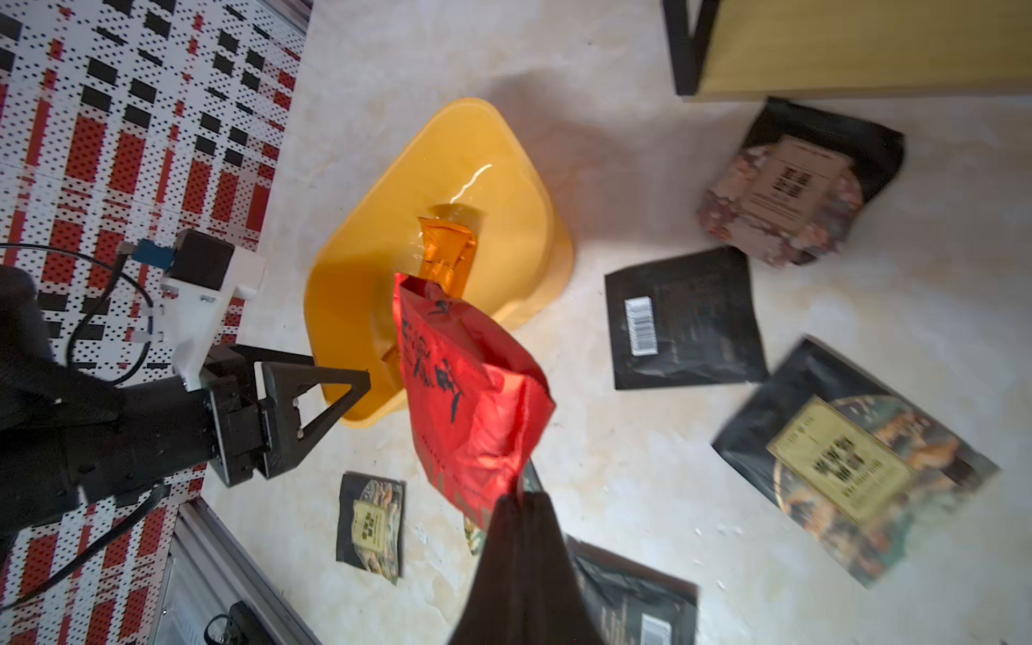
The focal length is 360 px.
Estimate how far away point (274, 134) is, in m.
0.576
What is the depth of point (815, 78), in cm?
20.9
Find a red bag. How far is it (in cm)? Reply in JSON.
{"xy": [481, 406], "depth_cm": 8.9}
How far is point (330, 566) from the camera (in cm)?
37.6
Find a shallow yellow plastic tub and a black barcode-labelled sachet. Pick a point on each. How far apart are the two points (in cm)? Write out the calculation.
Shallow yellow plastic tub: pixel (464, 176), depth: about 32.5 cm
Black barcode-labelled sachet: pixel (636, 305), depth: about 25.1 cm
Offset across the image: about 17.1 cm
Depth offset = 32.5 - 25.1 = 7.4 cm
Straight-line distance = sqrt(offset across the image^2 + depth offset^2) = sqrt(17.1^2 + 7.4^2) = 18.6 cm
